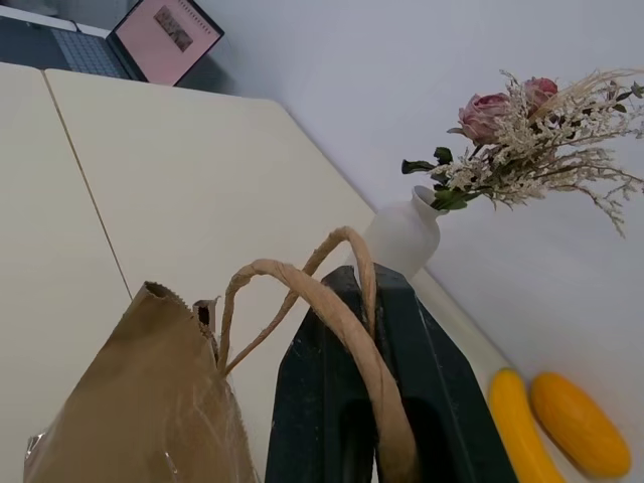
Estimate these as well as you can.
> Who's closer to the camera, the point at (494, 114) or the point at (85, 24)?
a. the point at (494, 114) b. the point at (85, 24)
a
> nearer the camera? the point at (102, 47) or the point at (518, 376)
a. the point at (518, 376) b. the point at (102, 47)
a
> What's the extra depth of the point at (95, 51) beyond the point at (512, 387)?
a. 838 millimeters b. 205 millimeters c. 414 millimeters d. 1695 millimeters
c
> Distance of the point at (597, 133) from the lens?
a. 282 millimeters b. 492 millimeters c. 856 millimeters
a
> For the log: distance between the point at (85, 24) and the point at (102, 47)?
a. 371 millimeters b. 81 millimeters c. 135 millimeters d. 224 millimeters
c
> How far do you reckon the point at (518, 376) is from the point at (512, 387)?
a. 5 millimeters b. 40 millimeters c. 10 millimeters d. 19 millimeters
b
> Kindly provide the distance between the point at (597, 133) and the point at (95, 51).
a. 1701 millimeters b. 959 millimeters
b
